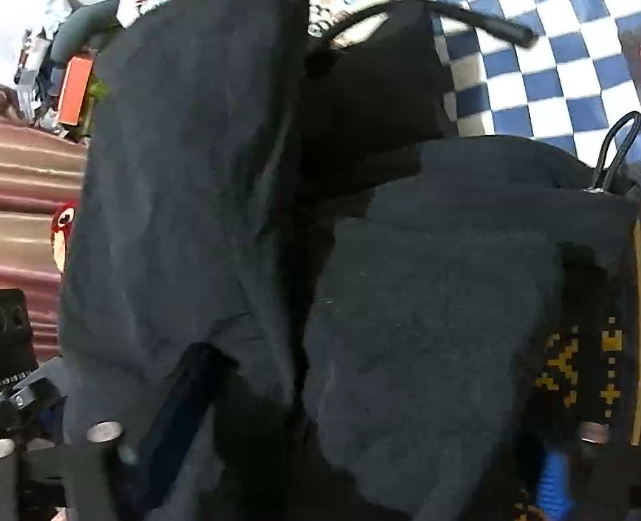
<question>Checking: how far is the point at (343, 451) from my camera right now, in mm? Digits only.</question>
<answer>87</answer>
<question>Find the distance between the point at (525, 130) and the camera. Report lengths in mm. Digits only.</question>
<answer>131</answer>
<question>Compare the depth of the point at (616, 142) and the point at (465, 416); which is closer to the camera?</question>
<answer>point at (465, 416)</answer>
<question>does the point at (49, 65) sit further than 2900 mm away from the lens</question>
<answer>No.</answer>
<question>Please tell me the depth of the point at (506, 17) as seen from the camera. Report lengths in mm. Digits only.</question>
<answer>133</answer>
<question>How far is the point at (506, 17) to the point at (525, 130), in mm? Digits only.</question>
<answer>54</answer>
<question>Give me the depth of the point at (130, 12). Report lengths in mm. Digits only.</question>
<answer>495</answer>
